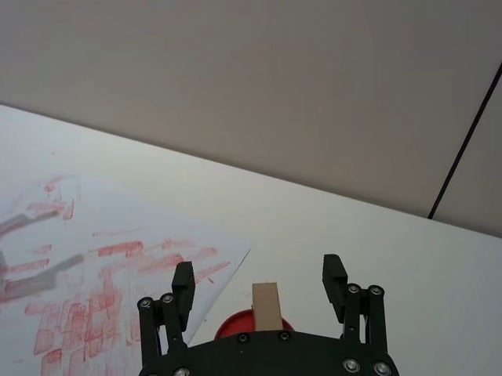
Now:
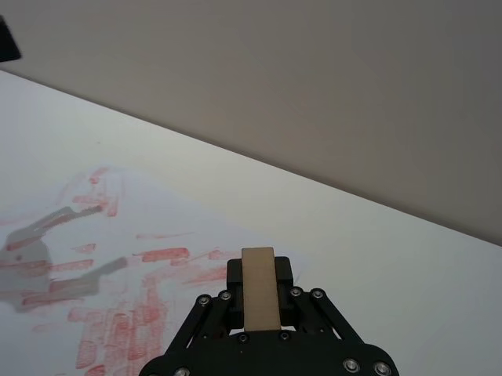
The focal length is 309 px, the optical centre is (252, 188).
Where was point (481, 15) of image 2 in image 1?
[379, 20]
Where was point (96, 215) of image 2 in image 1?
[52, 219]
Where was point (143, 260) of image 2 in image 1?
[99, 255]
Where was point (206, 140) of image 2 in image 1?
[160, 145]
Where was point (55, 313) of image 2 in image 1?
[11, 310]
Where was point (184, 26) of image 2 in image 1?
[130, 39]
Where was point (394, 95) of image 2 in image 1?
[321, 91]
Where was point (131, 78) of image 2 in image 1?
[83, 91]
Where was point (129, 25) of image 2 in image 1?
[77, 40]
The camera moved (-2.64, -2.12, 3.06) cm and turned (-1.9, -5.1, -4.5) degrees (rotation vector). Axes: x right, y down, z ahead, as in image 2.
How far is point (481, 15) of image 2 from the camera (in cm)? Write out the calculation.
Match in image 1: (379, 20)
Lens distortion: small
Corrected for the turn = (379, 20) rotated by (1.9, 5.1, 4.5) degrees = (430, 11)
Shift in x = 430 − 481 = -51 px
Pixels from centre = 430 − 252 = 178 px
Depth = (focal length × move right − pixels from centre × move ahead) ÷ shift = (309 × (-2.64) − 178 × 3.06) ÷ (-51) = (-815.76 − 544.68) ÷ (-51) = -1360.44 ÷ (-51) = 26.7 cm
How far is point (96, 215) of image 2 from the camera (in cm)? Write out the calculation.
Match in image 1: (52, 219)
Lens distortion: small
Corrected for the turn = (52, 219) rotated by (1.9, 5.1, 4.5) degrees = (88, 193)
Shift in y = 193 − 215 = -22 px
Pixels from centre = 193 − 188 = 5 px
Depth = (focal length × move down − pixels from centre × move ahead) ÷ shift = (309 × (-2.12) − 5 × 3.06) ÷ (-22) = (-655.08 − 15.3) ÷ (-22) = -670.38 ÷ (-22) = 30.5 cm
